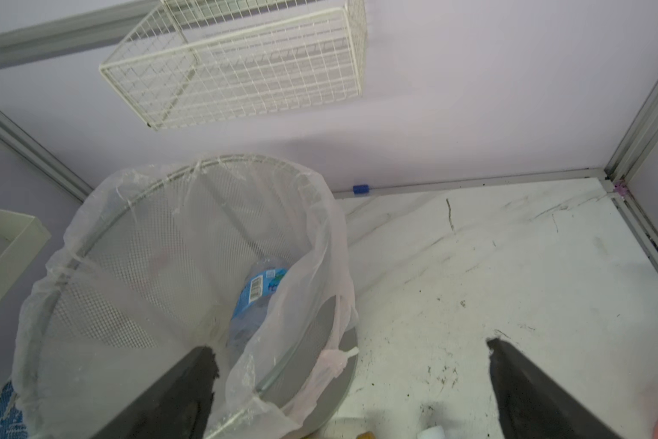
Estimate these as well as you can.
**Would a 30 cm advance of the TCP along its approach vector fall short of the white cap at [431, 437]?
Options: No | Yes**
No

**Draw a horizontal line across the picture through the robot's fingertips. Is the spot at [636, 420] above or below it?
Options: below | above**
below

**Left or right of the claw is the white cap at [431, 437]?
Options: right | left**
right

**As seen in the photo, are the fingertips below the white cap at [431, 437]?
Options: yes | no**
no

